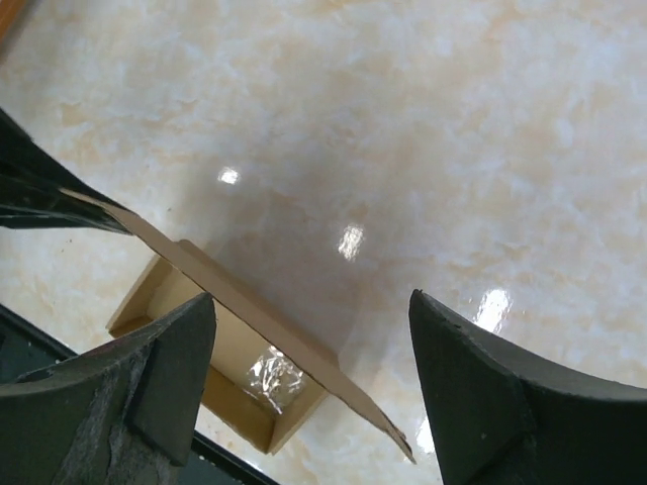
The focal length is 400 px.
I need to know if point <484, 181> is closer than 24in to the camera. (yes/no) yes
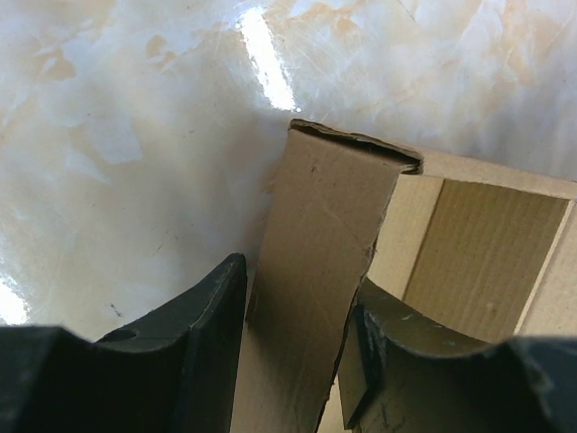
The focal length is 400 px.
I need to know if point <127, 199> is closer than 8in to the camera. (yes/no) yes
